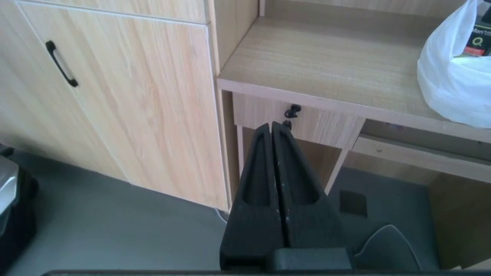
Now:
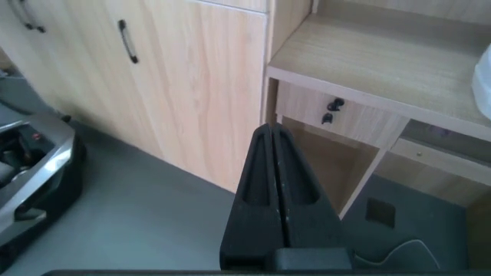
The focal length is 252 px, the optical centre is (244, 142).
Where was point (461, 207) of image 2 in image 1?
[423, 187]
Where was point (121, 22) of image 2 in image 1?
[49, 43]
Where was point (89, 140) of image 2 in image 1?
[39, 172]
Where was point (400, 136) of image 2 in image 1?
[359, 135]
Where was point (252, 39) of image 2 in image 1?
[197, 52]
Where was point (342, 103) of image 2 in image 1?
[299, 109]
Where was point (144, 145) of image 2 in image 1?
[103, 169]
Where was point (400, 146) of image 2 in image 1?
[360, 144]
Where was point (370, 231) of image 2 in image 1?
[345, 224]
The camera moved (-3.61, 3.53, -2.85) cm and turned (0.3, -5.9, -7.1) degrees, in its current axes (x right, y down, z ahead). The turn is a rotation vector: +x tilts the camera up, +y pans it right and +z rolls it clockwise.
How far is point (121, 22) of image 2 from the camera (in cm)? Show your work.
Same point in image 1: (49, 43)
Lens distortion: small
Corrected for the turn = (49, 43) rotated by (-0.3, 5.9, 7.1) degrees = (100, 31)
Shift in x = 100 − 121 = -21 px
Pixels from centre = 100 − 244 = -144 px
Depth = (focal length × move right − pixels from centre × move ahead) / shift = (252 × (-3.61) − (-144) × (-2.85)) / (-21) = (-909.72 − 410.4) / (-21) = -1320.12 / (-21) = 62.9 cm
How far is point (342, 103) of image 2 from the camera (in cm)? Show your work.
Same point in image 1: (299, 109)
Lens distortion: small
Corrected for the turn = (299, 109) rotated by (-0.3, 5.9, 7.1) degrees = (331, 118)
Shift in y = 118 − 103 = 15 px
Pixels from centre = 118 − 142 = -24 px
Depth = (focal length × move down − pixels from centre × move ahead) / shift = (252 × 3.53 − (-24) × (-2.85)) / 15 = (889.56 − 68.4) / 15 = 821.16 / 15 = 54.7 cm
